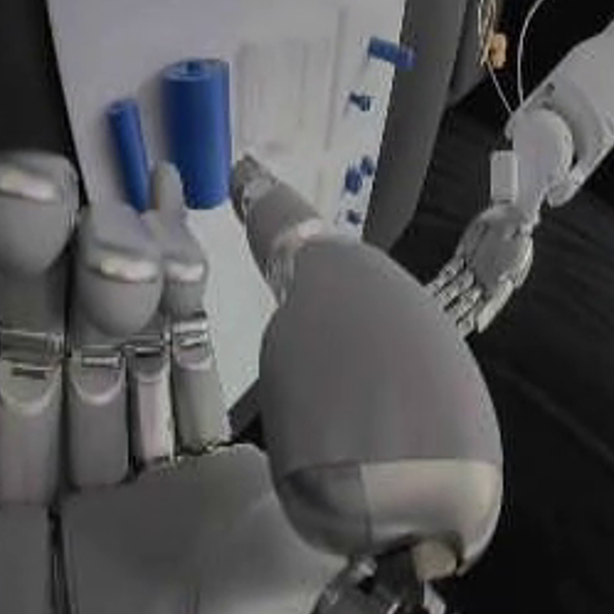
Between the surface at 282,77 and the surface at 200,200, the distance is 10.6 cm.
Between the surface at 452,235 and the surface at 228,341, the distance is 141.2 cm.
Between the surface at 336,141 and the surface at 144,40, the distance is 22.3 cm.
The front-to-back separation from the surface at 35,55 back to the surface at 228,341 is 22.1 cm.
The depth at the surface at 200,200 is 16.7 cm.
